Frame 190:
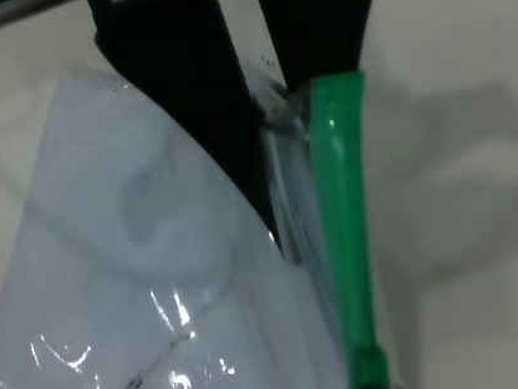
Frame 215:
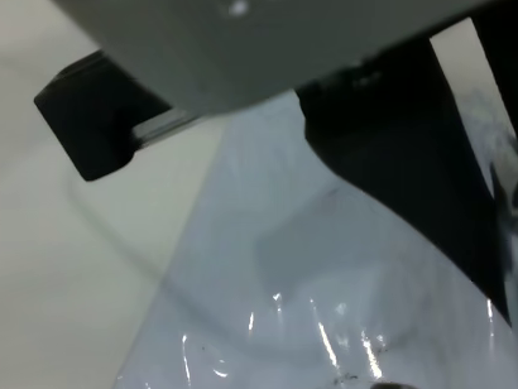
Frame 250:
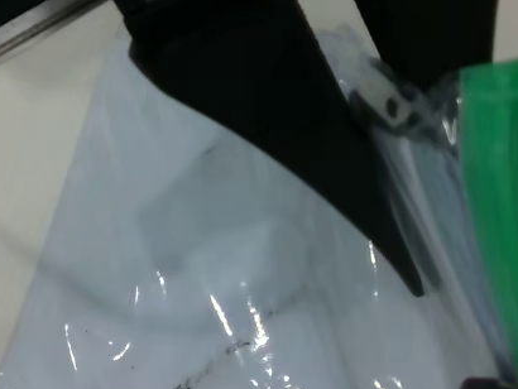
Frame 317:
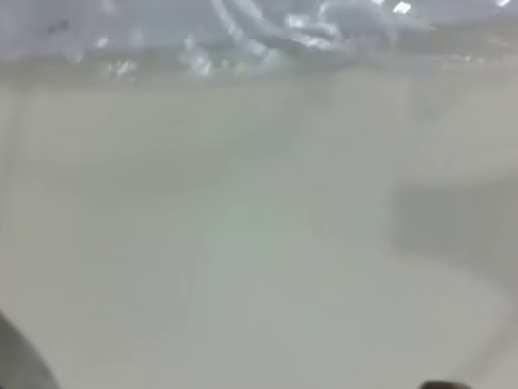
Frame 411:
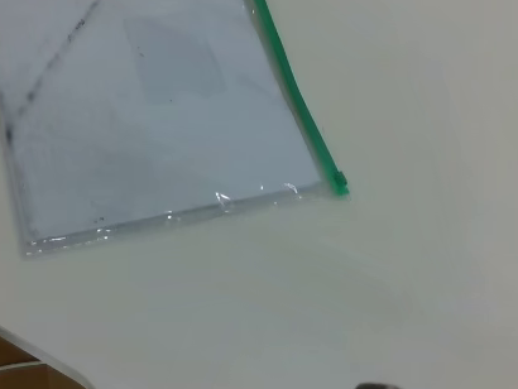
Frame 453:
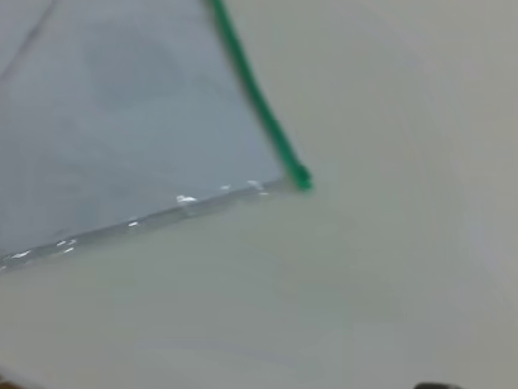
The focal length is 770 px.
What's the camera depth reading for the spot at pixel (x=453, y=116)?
24.7 in

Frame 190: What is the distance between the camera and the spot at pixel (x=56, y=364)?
12.2 in

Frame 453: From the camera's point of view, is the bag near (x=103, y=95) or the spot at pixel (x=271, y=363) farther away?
the bag near (x=103, y=95)

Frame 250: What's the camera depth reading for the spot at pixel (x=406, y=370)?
10.1 in

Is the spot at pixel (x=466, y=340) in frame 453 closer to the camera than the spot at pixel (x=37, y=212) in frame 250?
no

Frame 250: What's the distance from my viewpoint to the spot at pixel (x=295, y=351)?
10.4 in

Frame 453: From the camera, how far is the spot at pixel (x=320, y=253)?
21.3 in

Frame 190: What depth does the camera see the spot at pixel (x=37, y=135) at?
13.8 in

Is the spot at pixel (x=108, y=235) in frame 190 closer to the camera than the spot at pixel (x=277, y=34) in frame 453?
yes

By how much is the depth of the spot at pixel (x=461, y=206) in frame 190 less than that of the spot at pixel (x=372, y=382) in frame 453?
7.6 in

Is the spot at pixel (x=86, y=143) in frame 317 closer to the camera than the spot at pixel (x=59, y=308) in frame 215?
yes

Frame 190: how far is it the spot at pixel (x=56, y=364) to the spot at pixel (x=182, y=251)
2.7 in

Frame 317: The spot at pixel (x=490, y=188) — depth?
8.2 in

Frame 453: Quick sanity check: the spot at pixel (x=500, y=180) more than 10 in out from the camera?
yes

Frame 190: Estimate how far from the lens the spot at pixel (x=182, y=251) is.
12.4 in

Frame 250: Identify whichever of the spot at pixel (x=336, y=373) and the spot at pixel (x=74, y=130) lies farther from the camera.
the spot at pixel (x=74, y=130)

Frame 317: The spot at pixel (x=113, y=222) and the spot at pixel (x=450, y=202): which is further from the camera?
the spot at pixel (x=113, y=222)

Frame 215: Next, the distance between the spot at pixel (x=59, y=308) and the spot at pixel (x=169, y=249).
2.2 in

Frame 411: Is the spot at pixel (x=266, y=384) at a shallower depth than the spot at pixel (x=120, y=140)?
yes

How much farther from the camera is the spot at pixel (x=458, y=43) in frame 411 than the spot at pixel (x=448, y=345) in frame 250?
16.7 in

